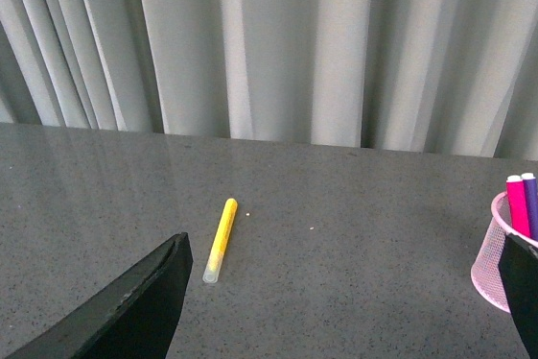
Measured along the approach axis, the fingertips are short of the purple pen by 0.22 m.
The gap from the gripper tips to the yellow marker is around 0.35 m.
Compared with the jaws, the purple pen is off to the right.
